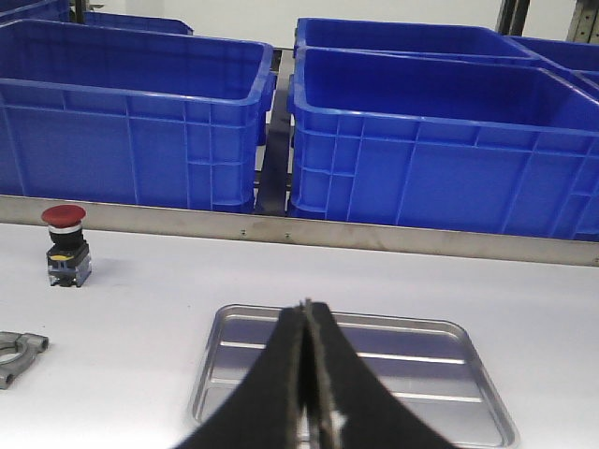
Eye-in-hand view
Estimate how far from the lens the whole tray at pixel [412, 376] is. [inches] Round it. 15 in or so.
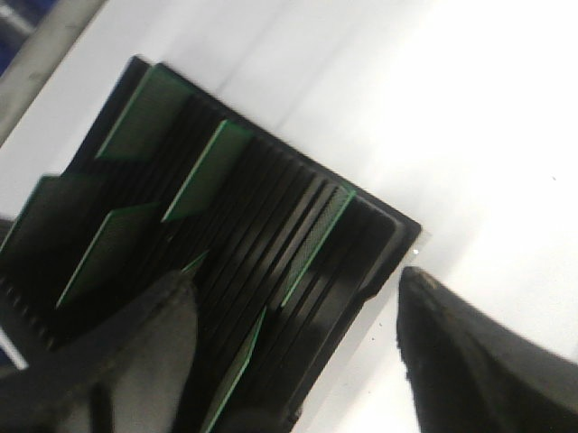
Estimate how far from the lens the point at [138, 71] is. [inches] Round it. 14 in or so.
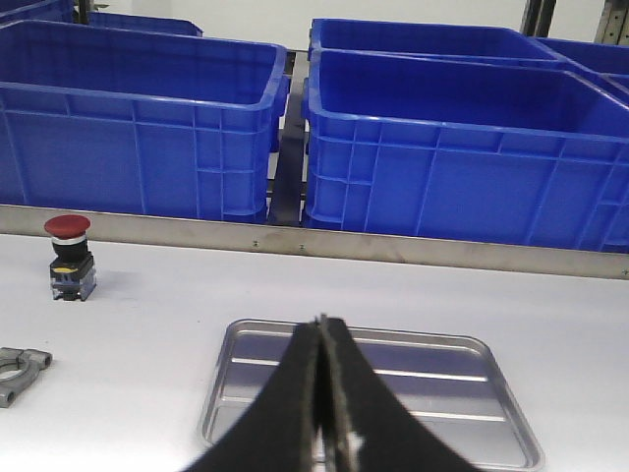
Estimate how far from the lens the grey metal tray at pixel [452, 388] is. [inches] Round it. 16 in or so.
